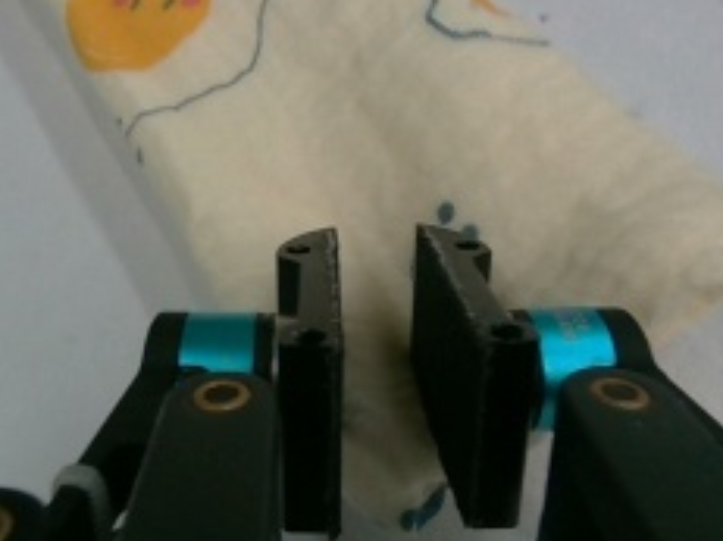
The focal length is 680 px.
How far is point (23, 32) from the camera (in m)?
0.178
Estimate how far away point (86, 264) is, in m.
0.137
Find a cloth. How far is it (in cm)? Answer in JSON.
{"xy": [327, 92], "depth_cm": 13.4}
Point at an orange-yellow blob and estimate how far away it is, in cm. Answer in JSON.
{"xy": [139, 4], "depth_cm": 16.2}
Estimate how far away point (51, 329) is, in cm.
13.0
